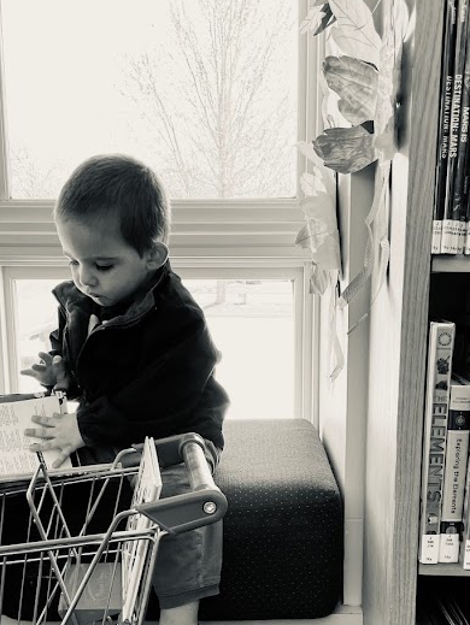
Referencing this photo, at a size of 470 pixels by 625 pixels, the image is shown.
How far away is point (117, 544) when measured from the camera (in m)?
1.25

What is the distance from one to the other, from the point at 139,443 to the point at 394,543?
0.51 m

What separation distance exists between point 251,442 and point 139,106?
868 millimetres

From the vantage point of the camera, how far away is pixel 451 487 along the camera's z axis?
1.24m

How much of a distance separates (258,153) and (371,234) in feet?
2.44

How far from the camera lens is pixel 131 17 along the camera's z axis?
2.08 meters

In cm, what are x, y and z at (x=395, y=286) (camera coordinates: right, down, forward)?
(24, -4, 126)

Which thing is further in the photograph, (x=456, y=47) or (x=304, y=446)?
(x=304, y=446)

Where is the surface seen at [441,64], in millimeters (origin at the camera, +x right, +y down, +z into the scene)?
(285, -339, 1179)

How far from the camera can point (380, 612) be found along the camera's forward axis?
1.34 metres

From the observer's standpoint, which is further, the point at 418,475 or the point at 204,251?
the point at 204,251

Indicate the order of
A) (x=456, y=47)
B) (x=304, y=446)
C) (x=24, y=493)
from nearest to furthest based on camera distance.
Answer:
(x=456, y=47)
(x=24, y=493)
(x=304, y=446)

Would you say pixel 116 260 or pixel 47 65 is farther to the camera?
pixel 47 65

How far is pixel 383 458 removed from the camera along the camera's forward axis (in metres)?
1.34

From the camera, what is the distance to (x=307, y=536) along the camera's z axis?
1477mm

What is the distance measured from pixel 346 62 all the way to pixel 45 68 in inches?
39.5

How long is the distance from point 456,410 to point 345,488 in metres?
0.40

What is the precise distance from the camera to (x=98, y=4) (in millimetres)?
2087

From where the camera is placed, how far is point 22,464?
148 cm

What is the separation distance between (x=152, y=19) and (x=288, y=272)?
26.8 inches

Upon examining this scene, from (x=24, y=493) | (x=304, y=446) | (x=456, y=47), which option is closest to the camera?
(x=456, y=47)

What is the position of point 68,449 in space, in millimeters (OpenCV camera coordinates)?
(-305, 252, 1516)

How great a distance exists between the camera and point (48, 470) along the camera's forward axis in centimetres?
136
